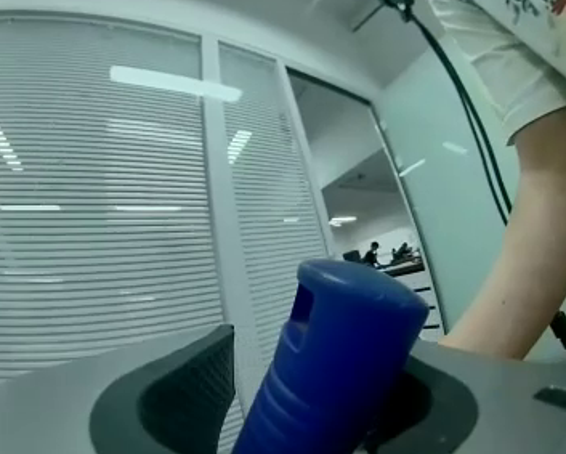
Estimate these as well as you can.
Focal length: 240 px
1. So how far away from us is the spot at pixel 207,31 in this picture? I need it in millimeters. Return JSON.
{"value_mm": 1120}
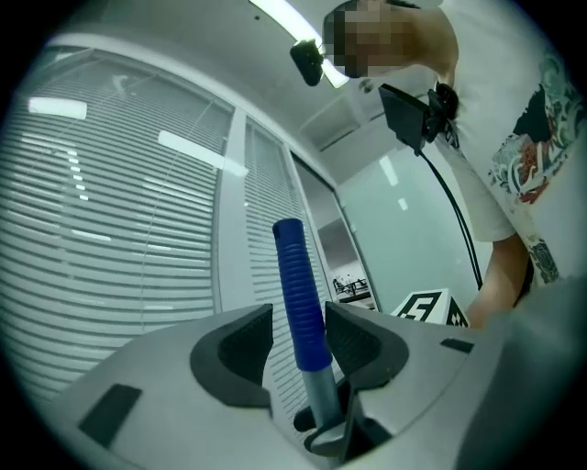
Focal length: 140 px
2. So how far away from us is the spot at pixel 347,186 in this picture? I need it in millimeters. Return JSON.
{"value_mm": 1799}
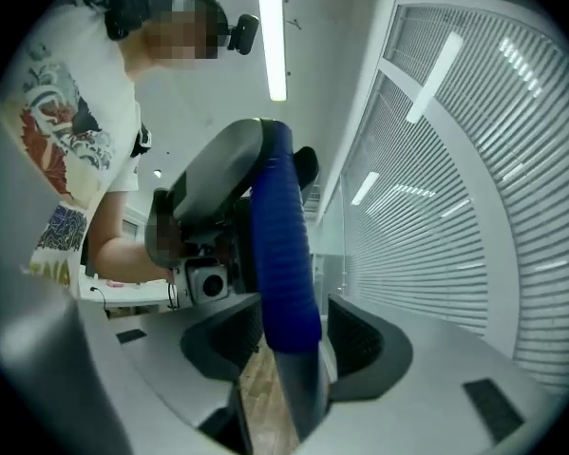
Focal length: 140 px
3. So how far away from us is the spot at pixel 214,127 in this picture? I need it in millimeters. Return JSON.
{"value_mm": 2582}
